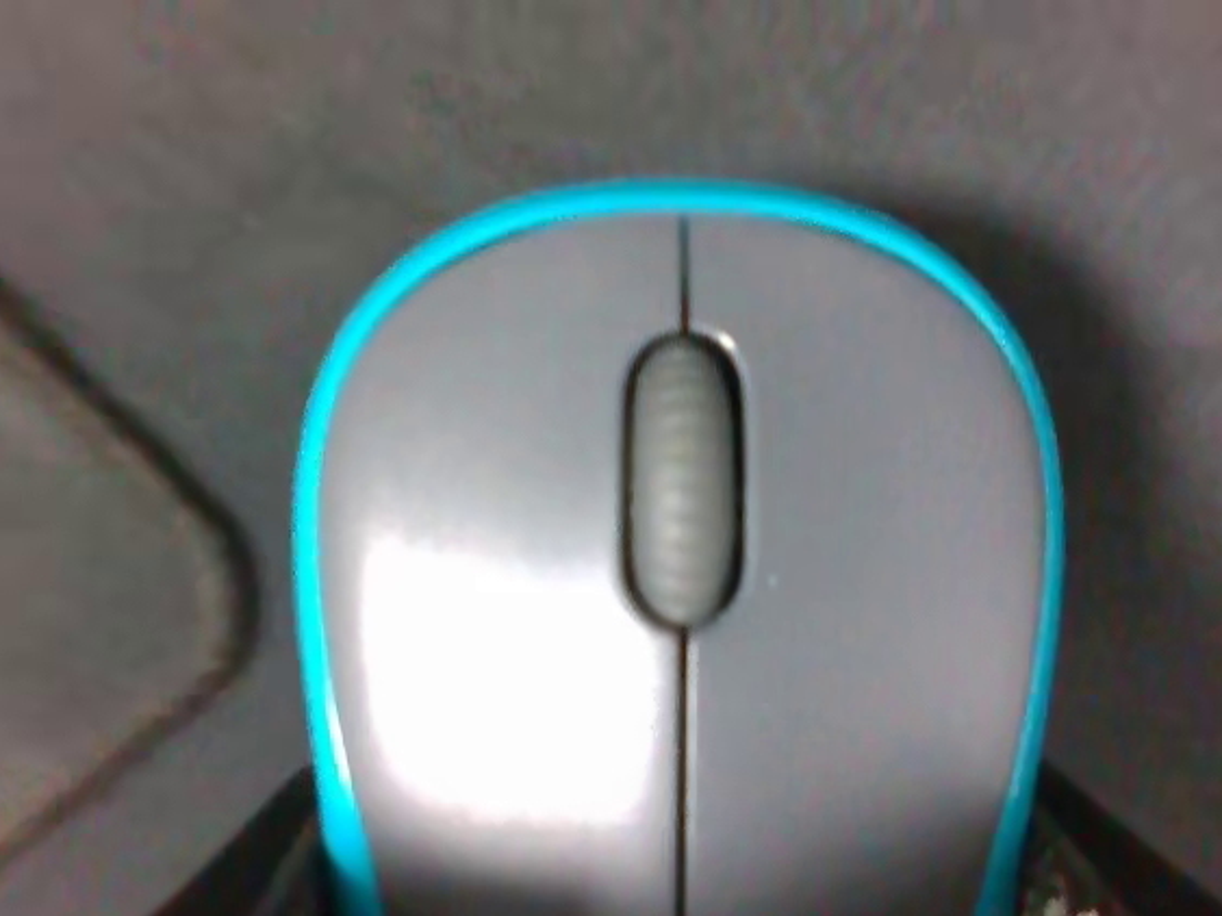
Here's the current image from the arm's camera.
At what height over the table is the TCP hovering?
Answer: 4.4 cm
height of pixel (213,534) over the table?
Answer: 0.0 cm
